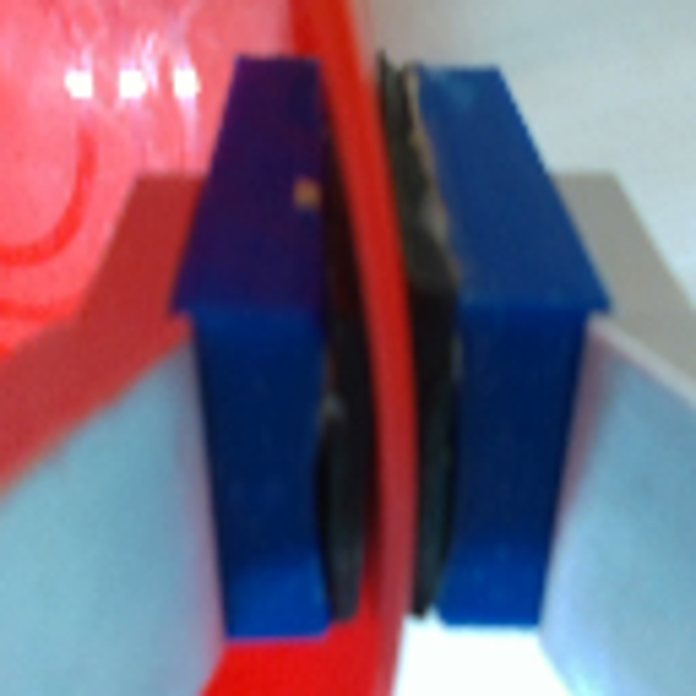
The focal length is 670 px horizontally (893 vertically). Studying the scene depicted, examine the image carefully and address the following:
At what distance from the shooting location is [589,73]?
0.530 ft

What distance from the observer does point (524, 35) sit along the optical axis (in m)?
0.162

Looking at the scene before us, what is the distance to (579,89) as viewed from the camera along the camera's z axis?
16.3 cm

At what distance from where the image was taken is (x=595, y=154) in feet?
0.544

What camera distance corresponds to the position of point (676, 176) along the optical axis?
16.5cm

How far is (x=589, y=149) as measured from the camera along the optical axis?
0.166 meters

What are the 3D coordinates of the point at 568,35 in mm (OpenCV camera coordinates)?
(52, -55, 161)

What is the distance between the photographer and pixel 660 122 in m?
0.162

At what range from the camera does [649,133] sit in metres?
0.163

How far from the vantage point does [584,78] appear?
0.162 meters
